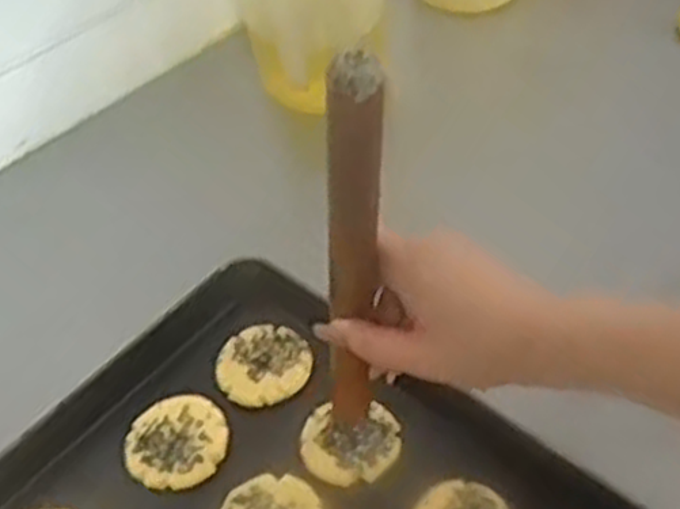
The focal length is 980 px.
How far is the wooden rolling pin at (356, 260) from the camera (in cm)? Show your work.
Endpoints: (356, 51), (353, 425)
True size ≈ 20.3 cm
Apparent size = √((356 - 353)² + (425 - 51)²) = 374 px
Depth = focal length · true size / apparent size = 980 · 20.3 / 374 = 53.2 cm
